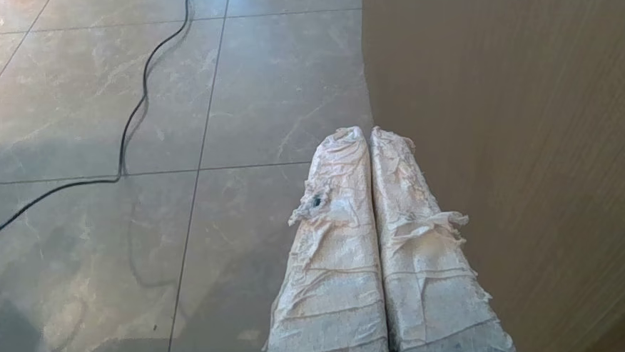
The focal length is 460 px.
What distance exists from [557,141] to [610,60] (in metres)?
0.061

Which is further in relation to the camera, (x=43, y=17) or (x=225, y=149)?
(x=43, y=17)

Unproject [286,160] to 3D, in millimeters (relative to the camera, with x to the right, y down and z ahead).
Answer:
(-59, -35, 1023)

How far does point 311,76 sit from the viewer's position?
1.210m

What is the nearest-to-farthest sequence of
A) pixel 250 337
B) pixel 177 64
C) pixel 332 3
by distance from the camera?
pixel 250 337 < pixel 177 64 < pixel 332 3

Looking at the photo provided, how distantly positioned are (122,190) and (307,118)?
1.448 ft

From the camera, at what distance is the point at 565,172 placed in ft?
0.812

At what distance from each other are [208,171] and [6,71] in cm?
74.6

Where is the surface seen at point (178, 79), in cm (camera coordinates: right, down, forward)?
(-35.7, -25.6, 123.3)

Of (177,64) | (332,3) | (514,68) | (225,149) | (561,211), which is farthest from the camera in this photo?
(332,3)

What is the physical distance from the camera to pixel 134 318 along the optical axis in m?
0.808

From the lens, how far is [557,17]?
0.244m

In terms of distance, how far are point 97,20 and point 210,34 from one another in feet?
1.273

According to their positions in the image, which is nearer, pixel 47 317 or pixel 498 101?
pixel 498 101

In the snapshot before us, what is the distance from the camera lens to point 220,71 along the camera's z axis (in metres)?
1.241

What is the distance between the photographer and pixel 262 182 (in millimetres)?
988

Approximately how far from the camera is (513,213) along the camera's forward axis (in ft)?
1.046

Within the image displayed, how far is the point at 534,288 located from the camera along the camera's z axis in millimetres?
297

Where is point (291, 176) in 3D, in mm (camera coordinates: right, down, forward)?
(-47, 1, 990)

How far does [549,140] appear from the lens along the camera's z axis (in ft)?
0.861

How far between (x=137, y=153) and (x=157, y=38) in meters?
0.470

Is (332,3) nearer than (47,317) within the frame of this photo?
No

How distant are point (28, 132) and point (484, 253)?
3.719ft
